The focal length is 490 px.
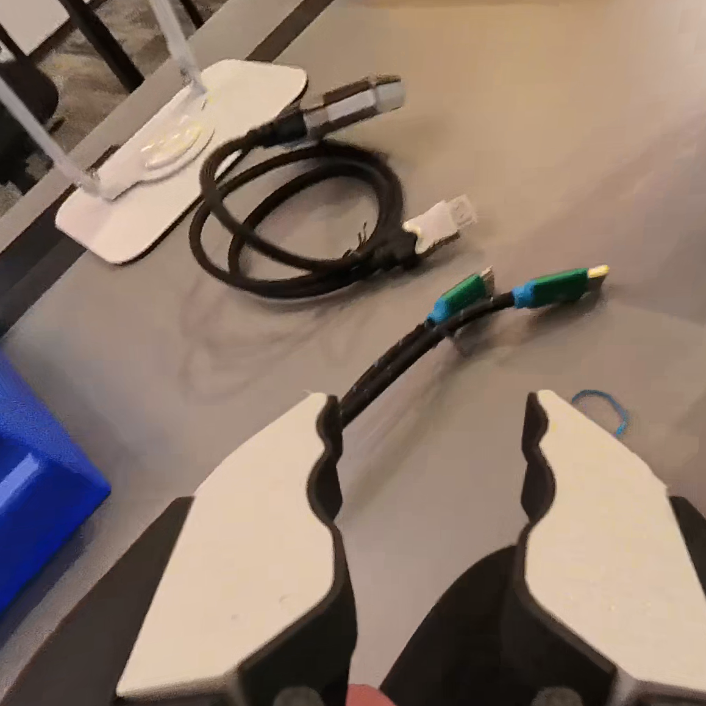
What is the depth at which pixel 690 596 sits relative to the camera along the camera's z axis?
0.059 metres

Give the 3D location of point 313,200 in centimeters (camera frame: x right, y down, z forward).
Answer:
(-2.2, -9.8, 36.9)

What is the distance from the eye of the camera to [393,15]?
473 millimetres

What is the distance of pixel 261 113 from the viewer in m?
0.466

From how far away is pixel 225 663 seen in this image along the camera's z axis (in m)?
0.060

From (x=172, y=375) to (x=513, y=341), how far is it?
0.210 metres

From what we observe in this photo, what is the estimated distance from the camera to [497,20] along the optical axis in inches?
15.64

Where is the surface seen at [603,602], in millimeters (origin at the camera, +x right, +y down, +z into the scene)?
(36, 36, 60)

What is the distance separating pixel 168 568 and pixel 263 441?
0.035 meters

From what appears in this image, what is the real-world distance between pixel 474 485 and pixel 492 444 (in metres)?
0.020

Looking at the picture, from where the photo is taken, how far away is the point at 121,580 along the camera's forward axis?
76 millimetres

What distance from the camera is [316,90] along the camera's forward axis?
0.457 meters

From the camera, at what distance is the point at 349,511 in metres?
0.215

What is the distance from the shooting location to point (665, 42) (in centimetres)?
30.2

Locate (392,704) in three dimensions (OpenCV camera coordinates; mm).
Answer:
(13, 116, 144)
